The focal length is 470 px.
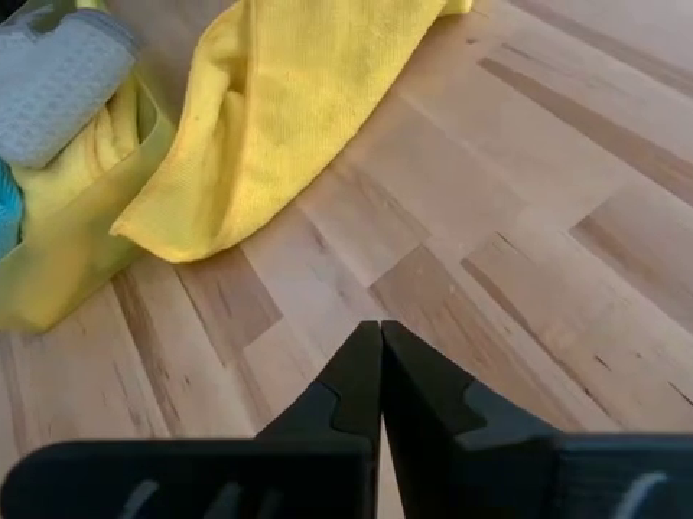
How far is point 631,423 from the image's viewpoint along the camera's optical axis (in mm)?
184

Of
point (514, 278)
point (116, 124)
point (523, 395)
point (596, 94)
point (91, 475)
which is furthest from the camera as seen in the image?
point (116, 124)

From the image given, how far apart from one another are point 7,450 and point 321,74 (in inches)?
12.04

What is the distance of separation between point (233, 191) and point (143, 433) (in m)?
0.147

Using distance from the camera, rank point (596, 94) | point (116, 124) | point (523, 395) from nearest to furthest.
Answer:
1. point (523, 395)
2. point (596, 94)
3. point (116, 124)

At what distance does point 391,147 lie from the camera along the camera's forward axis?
280 millimetres

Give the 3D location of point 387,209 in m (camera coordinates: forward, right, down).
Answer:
(0.263, 0.023, -0.028)

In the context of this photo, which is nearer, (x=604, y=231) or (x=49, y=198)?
(x=604, y=231)

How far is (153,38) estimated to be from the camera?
0.426m

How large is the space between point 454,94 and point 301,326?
163 millimetres

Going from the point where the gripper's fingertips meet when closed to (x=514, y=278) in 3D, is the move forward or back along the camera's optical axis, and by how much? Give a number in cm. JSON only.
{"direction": "forward", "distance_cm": 11.3}

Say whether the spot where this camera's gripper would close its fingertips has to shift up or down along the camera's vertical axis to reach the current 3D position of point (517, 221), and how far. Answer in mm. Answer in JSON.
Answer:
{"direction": "up", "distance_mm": 38}

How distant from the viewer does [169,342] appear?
27.9 cm

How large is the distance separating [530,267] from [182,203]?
195 millimetres

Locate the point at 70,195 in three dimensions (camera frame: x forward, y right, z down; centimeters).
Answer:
(26.2, -15.7, -3.6)

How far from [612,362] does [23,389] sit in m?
0.346

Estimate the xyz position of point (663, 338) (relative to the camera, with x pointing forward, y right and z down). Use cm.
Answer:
(19.2, 12.9, 3.2)

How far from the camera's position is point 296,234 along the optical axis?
0.278 meters

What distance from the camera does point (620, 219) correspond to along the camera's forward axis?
8.55 inches

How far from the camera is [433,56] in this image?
297mm

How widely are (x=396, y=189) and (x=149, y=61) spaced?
286 mm

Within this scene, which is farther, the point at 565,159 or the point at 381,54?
the point at 381,54

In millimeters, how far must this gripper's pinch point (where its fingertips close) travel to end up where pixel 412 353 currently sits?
23

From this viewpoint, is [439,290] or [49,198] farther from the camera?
[49,198]

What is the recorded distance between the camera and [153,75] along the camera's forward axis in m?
0.402

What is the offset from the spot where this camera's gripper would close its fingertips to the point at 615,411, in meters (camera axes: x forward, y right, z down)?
(0.078, 0.099, 0.042)

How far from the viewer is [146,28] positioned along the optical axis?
438mm
